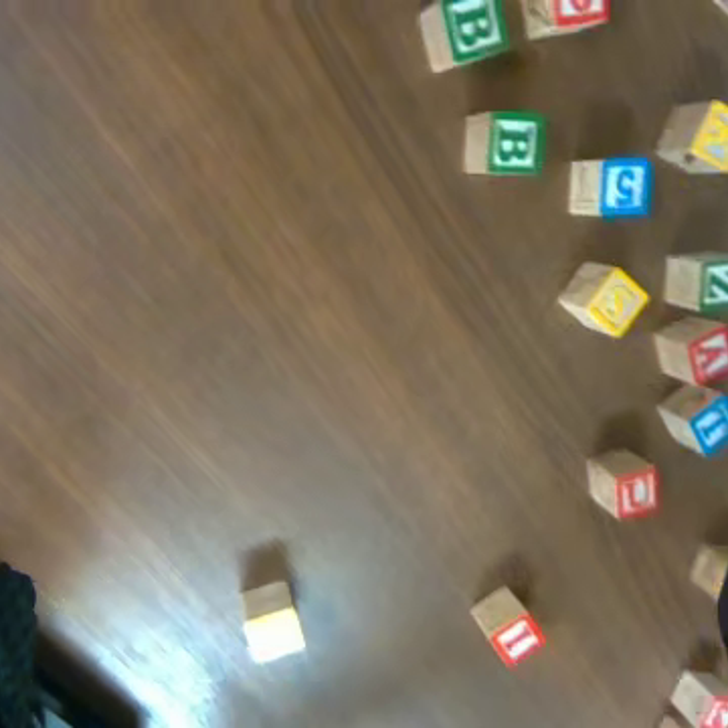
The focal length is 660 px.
If a tag for the gripper must sit beside it facing the block at [708, 130], should it go on the gripper's right or left side? Right.
If this photo were rotated 360 degrees, which side would the block at [708, 130] be on, left or right? Right.
